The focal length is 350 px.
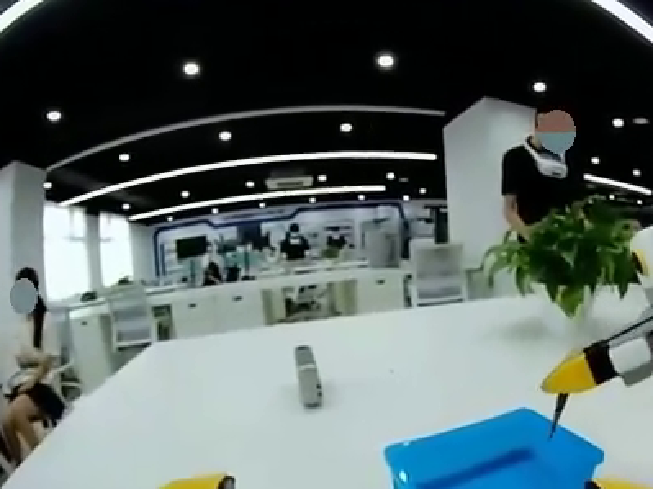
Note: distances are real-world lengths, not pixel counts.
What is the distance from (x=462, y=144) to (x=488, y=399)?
3.526m

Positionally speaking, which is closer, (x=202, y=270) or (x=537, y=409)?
(x=537, y=409)

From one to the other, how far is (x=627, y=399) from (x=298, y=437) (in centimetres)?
47.5

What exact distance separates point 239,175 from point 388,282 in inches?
148.80

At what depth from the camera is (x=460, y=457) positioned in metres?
0.267

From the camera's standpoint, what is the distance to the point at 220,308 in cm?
260.9

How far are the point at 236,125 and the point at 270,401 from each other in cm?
410.5

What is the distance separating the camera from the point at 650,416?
252mm

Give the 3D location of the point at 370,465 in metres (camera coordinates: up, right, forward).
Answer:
(-0.235, 0.038, 0.314)

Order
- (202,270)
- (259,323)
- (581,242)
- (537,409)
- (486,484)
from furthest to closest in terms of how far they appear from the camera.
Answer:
(202,270)
(259,323)
(581,242)
(537,409)
(486,484)

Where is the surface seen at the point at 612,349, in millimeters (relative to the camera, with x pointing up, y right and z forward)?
(-67, 202, 175)

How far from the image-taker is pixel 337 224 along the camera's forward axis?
5508 millimetres

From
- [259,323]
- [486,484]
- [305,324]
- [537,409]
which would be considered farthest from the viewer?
[259,323]

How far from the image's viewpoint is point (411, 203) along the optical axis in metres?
5.441

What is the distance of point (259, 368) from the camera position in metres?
0.698

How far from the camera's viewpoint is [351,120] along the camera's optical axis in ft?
14.176

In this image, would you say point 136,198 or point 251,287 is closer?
point 251,287

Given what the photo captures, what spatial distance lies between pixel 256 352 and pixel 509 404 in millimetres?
617

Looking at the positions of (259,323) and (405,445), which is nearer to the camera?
(405,445)

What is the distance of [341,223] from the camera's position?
18.053 ft

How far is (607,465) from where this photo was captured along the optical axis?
0.205m

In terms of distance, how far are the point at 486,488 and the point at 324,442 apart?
0.687 ft

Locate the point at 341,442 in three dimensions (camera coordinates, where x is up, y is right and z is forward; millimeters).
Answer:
(-239, 9, 373)
